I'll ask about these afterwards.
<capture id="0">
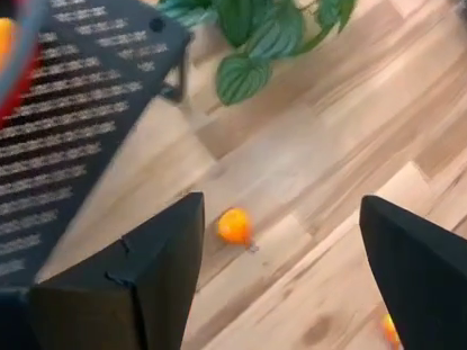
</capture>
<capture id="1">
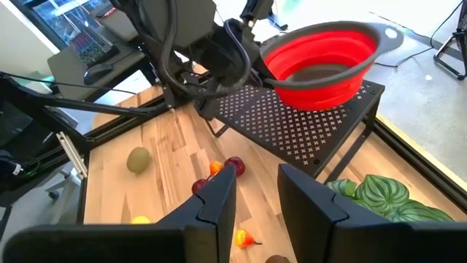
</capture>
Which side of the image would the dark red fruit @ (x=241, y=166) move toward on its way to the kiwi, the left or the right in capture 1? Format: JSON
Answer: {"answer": "left"}
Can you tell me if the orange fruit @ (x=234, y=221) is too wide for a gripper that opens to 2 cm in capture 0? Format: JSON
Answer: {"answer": true}
